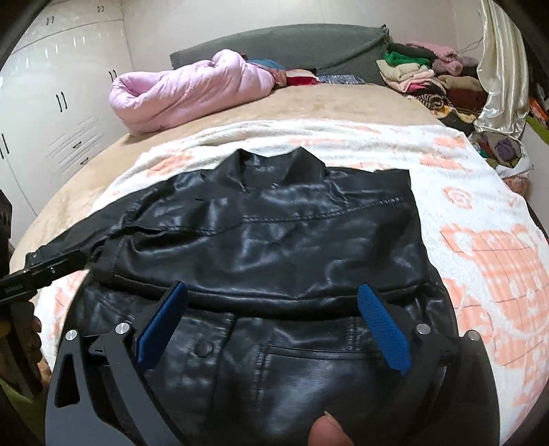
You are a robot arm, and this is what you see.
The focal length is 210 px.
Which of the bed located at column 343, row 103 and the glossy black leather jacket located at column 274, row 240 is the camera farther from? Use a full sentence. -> Measured from the camera, the farther of the bed located at column 343, row 103 and the glossy black leather jacket located at column 274, row 240 is the bed.
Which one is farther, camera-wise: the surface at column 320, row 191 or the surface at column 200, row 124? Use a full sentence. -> Of the surface at column 320, row 191 and the surface at column 200, row 124, the more remote from the camera is the surface at column 200, row 124.
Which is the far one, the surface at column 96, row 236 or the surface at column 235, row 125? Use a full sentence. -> Comparing how far the surface at column 96, row 236 and the surface at column 235, row 125 are from the camera, the farther is the surface at column 235, row 125.
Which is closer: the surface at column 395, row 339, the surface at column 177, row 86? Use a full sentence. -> In the depth comparison of the surface at column 395, row 339 and the surface at column 177, row 86, the closer one is the surface at column 395, row 339.
